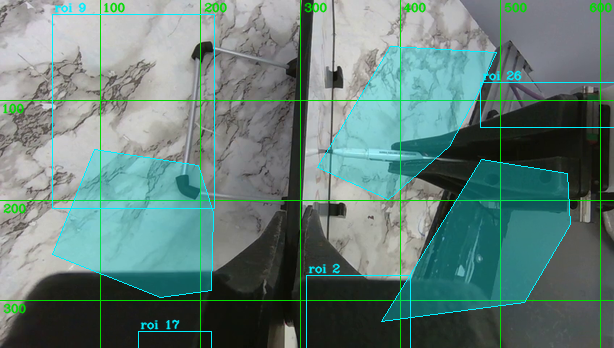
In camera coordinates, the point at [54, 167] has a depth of 9 inches.
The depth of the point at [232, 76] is 13 inches.
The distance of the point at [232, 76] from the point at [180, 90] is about 2 inches.
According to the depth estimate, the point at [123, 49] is 11 inches from the camera.
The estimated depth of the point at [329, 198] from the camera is 13 inches.
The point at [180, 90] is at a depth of 12 inches.
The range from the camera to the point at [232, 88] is 13 inches.
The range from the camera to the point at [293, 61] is 15 inches.
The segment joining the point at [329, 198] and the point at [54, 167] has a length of 10 inches.
